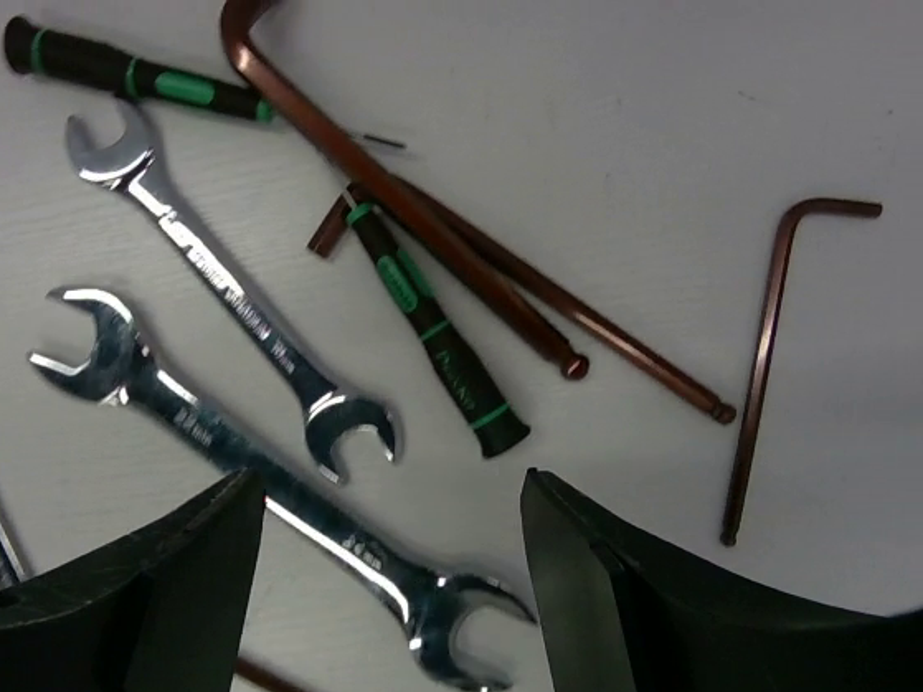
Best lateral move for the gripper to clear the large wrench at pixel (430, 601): left.
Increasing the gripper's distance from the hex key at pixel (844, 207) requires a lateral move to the left.
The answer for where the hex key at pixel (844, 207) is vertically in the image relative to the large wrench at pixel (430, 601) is up.
